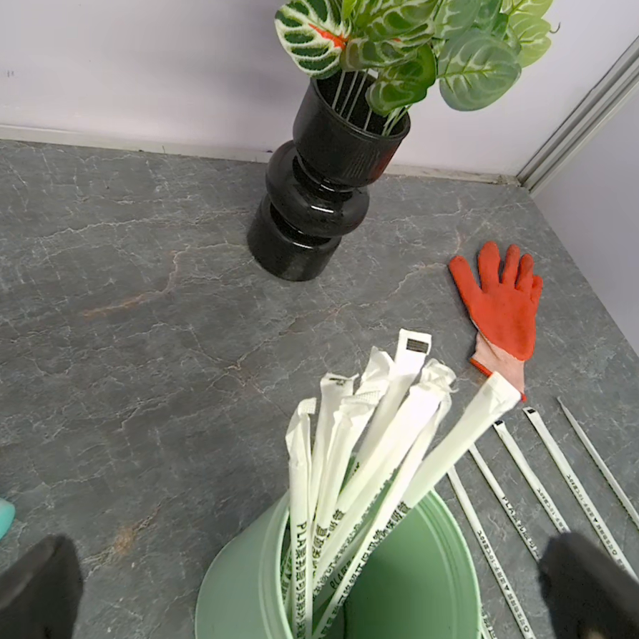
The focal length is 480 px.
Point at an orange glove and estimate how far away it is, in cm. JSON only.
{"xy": [503, 303], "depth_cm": 59.8}
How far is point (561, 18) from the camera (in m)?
0.613
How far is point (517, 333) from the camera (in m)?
0.577
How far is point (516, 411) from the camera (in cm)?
52.4
